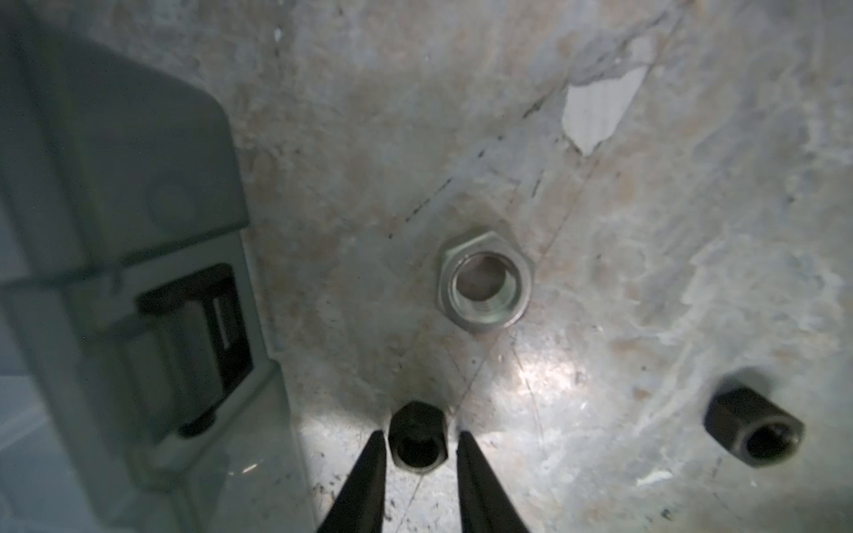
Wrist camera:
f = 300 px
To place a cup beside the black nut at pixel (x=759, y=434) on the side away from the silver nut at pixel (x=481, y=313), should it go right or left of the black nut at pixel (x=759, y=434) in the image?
right
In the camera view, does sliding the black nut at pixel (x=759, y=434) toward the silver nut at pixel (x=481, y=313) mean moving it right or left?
left
